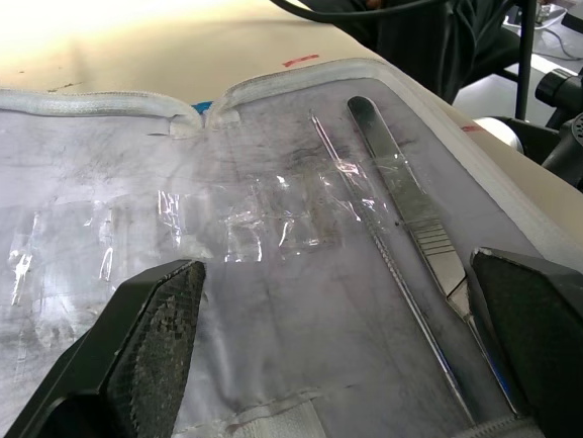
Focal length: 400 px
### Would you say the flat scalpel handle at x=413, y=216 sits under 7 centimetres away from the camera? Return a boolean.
false

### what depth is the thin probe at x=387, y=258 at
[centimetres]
10.5 centimetres from the camera.

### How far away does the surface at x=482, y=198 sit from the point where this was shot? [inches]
Maybe 4.5 inches.

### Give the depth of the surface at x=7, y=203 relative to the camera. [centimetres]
13.1 centimetres or so.

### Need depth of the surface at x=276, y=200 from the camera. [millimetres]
About 123 millimetres.

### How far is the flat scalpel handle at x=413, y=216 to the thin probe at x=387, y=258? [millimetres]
My estimate is 17 millimetres.

